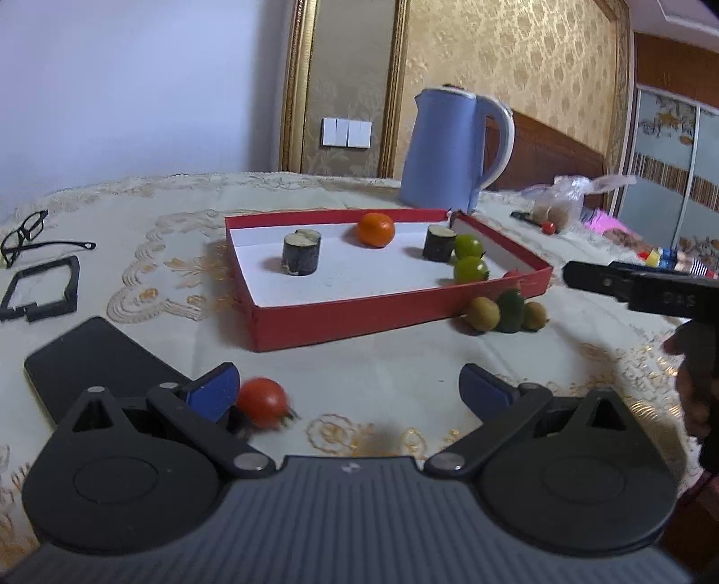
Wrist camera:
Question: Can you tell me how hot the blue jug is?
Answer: No, I can't tell from a photo.

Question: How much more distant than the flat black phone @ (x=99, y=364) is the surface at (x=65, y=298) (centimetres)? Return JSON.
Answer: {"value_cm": 6.0}

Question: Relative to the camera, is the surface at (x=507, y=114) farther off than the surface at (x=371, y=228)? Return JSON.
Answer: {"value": true}

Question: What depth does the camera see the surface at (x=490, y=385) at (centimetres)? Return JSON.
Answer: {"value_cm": 10.6}

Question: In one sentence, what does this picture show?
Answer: It shows my gripper facing a cloth-covered table with a red and white box, small fruit-like items, a blue jug and some everyday belongings.

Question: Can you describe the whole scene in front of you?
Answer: I see a table with a pale, gold-patterned cloth, and on it a shallow red and white box holding small round fruit-like items and two short dark-sided cylinders. A blue jug stands behind the box, while glasses and a flat black device lie to the left. My black gripper is in the foreground, and a hand holding a black device comes in from the right.

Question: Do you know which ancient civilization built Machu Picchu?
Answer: The Inca.

